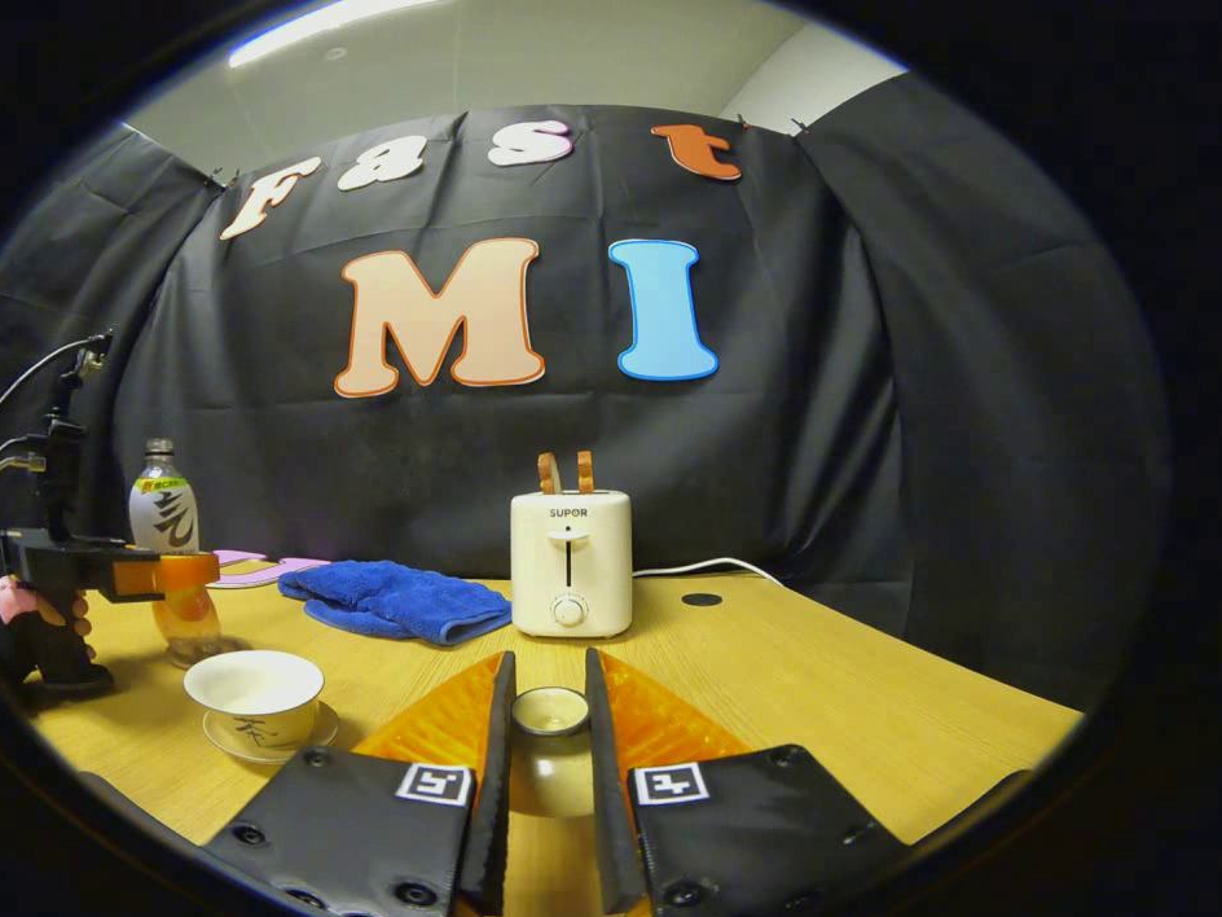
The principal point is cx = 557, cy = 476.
Input: Roughly where is the white toaster relative to the camera, in centimeters? Use x right, y down, z forward for the axes and give x, y, z.
Output: (1.5, 5.6, 40.3)
Input: Please state where the white teacup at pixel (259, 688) is relative to the camera as three numbers (x, y, z) in centimeters, using axes x right, y down, z forward.
Output: (-17.9, 14.6, 17.2)
